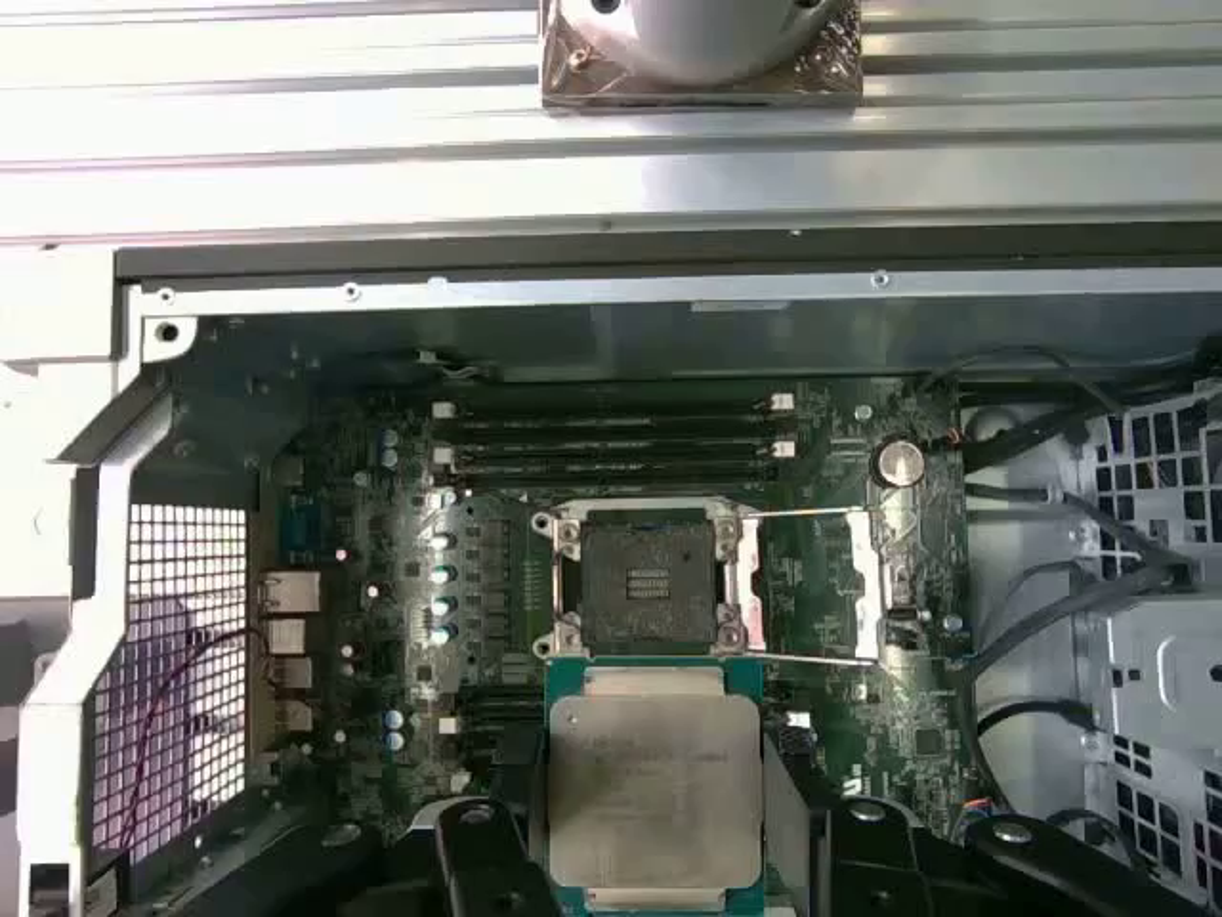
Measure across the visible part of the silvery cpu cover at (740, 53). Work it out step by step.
Real size ≈ 15.5 cm
Opposite edges: (543, 53), (860, 53)
Apparent size = 860 - 543 = 317 px
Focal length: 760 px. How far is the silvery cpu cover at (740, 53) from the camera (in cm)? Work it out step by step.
Distance = focal length · real size / apparent size = 760 · 15.5 / 317 = 37.2 cm
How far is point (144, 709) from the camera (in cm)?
23.7
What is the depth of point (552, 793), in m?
0.155
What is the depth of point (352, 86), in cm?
38.5
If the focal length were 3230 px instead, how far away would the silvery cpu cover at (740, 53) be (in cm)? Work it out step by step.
Distance = focal length · real size / apparent size = 3230 · 15.5 / 317 = 157.9 cm
